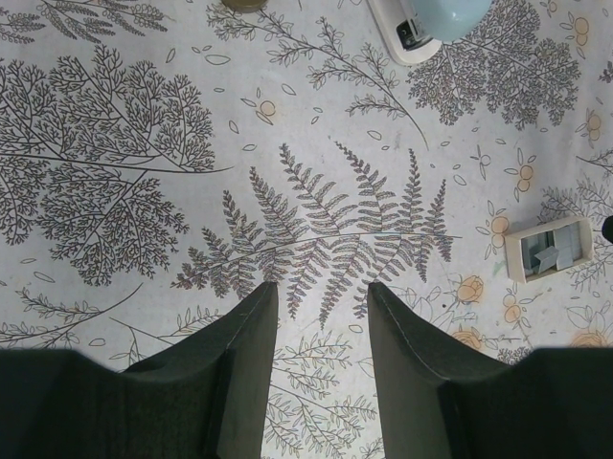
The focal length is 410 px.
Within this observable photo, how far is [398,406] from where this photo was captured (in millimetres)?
84

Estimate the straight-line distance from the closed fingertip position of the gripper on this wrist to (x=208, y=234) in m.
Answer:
0.08

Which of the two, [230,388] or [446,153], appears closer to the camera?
[230,388]

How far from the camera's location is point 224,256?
212mm

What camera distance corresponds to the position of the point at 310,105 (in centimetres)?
21.2

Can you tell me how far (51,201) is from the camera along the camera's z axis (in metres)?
0.19

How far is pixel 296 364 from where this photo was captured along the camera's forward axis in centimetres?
22.9

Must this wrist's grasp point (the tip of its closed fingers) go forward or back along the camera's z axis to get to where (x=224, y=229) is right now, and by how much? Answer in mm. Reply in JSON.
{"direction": "forward", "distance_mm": 61}

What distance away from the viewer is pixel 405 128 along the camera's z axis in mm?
226

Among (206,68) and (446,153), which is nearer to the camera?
(206,68)

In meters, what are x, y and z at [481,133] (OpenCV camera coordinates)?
(0.103, -0.057, 0.237)

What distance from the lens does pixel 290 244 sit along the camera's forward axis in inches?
8.63

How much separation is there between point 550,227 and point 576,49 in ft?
0.37

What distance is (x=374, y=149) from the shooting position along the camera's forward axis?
0.22 meters

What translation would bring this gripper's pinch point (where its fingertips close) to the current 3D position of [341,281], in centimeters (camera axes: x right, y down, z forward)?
(1.3, 0.9, 8.0)

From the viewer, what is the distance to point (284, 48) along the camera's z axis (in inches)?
8.07

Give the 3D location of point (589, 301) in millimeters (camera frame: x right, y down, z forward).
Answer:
(199, 51, 275)

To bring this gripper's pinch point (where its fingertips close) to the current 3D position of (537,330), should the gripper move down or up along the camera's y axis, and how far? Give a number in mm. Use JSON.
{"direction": "down", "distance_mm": 48}

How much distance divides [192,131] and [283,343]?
120mm

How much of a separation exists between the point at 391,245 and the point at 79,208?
0.16 meters

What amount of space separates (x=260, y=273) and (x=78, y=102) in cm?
11.4

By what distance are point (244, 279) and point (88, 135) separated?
0.323ft

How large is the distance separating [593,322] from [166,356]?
1.007 ft

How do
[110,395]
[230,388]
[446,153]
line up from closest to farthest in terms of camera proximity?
[110,395] < [230,388] < [446,153]

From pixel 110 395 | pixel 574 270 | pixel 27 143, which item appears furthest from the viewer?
pixel 574 270

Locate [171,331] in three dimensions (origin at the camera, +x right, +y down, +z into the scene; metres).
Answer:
(-0.067, 0.051, 0.211)
